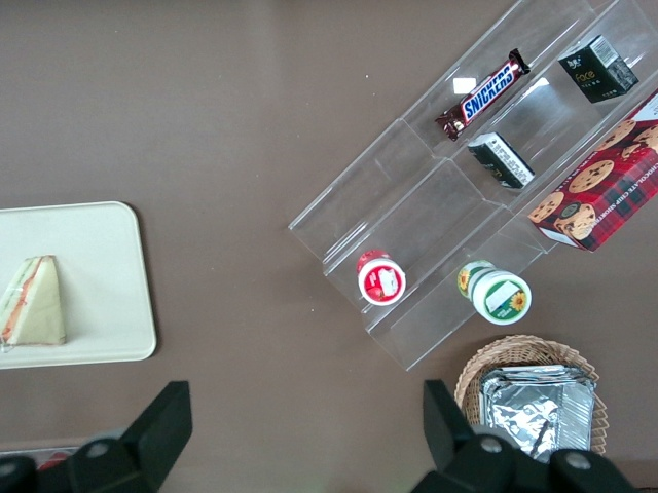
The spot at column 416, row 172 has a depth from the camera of 600 millimeters.
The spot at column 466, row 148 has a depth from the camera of 551 millimeters.
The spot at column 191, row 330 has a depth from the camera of 654 millimeters.
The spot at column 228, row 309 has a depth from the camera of 646 millimeters.
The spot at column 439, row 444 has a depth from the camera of 118 millimeters.
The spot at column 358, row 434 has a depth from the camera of 674 millimeters.
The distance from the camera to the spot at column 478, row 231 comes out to 589 millimeters.
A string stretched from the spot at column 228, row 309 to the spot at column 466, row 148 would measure 427 millimeters.
